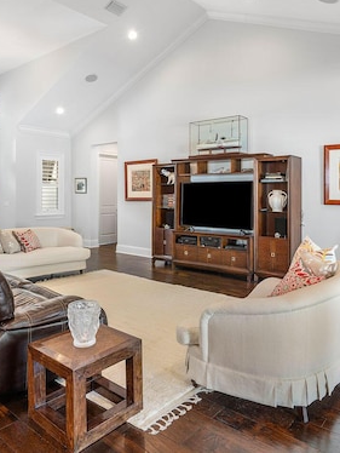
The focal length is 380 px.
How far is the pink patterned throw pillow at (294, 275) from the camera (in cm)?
271.7
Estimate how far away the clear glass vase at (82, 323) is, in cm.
209.0
